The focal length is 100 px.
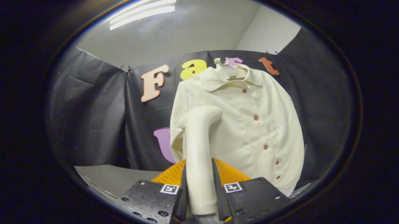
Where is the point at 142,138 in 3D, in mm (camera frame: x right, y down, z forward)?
(-410, 175, 613)

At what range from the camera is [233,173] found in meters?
0.093

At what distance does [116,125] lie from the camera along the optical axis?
1.632 feet

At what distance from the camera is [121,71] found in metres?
0.677

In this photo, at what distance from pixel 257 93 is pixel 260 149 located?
0.202 metres

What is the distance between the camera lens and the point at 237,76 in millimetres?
326

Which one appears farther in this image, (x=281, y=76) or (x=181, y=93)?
(x=281, y=76)

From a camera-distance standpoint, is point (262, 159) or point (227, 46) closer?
point (262, 159)

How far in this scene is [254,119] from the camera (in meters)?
0.257

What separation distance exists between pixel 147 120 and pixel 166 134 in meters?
0.178

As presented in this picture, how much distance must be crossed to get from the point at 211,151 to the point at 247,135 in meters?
0.103

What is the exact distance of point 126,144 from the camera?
52.8 centimetres

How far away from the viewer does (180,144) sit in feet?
0.797

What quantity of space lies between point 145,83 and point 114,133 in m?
0.497

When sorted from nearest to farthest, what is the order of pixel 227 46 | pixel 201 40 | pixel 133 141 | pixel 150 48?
pixel 133 141 < pixel 150 48 < pixel 201 40 < pixel 227 46

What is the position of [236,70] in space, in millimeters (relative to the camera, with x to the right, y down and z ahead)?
(140, -207, 353)

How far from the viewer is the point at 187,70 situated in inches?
28.54
